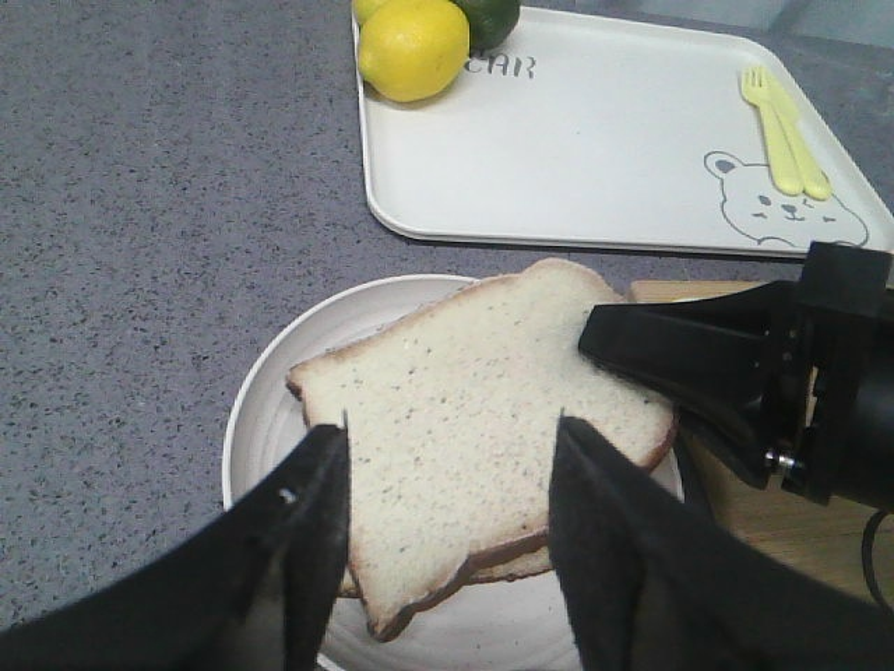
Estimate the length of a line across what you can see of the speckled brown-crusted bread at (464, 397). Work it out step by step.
True size: about 11.0 cm
Edges: (424, 308), (533, 548)
Size in the image = sqrt((533 - 424)^2 + (548 - 308)^2) = 264 px
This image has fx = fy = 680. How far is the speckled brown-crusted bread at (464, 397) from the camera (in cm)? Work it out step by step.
Depth = focal length * true size / size in the image = 680 * 11.0 / 264 = 28.3 cm
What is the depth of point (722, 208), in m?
0.482
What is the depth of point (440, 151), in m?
0.459
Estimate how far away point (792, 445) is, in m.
0.228
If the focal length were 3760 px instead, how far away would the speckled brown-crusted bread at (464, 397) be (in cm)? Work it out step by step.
Depth = focal length * true size / size in the image = 3760 * 11.0 / 264 = 156.7 cm
